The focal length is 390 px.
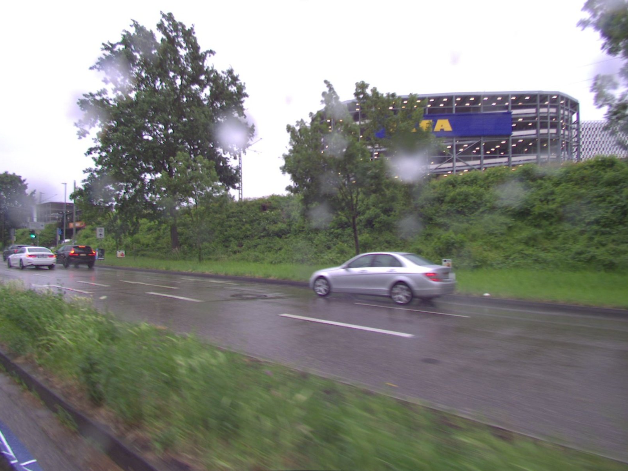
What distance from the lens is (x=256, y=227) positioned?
3610 cm

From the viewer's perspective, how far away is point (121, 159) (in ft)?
102

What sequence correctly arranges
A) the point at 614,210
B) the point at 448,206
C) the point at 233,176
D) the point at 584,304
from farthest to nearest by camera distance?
the point at 233,176 → the point at 448,206 → the point at 614,210 → the point at 584,304

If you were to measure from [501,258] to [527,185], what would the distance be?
848cm

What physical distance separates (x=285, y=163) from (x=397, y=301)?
9603mm

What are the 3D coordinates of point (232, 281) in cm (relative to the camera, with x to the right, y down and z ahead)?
(-400, 219, 1913)

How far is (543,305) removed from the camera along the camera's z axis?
35.7ft

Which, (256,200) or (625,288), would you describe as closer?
(625,288)

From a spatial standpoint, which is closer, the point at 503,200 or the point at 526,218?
the point at 526,218

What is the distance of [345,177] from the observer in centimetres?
1914

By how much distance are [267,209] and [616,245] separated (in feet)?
90.2

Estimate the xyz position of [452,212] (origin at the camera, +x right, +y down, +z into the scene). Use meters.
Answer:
(8.64, -1.39, 24.65)

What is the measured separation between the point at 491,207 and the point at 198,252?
23.6 metres

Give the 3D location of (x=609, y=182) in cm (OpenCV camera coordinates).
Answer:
(1567, -273, 2107)

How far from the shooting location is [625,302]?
10.0 m

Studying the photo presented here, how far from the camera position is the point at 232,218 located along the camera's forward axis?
4124 cm

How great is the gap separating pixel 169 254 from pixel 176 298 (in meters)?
29.1

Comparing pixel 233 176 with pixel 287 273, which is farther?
pixel 233 176

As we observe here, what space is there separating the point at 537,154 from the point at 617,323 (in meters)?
71.5

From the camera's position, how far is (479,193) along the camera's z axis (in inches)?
1011

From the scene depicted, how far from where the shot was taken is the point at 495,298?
11.3 m

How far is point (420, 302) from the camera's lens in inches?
400

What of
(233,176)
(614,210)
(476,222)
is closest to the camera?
(614,210)
